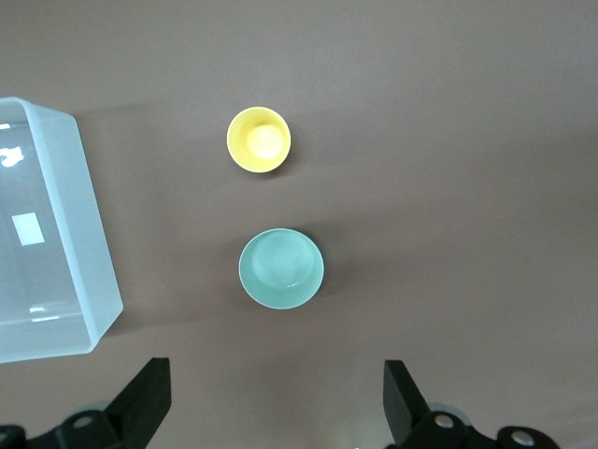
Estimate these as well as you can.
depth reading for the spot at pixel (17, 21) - 46.9 cm
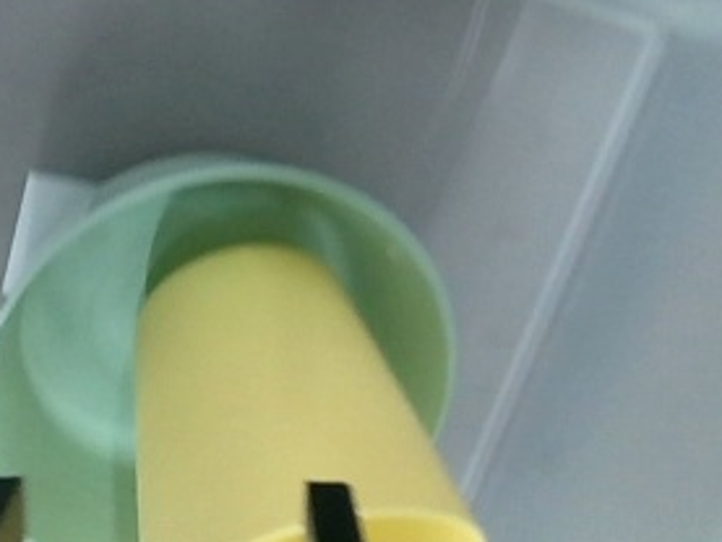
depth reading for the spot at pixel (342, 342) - 23.7 cm
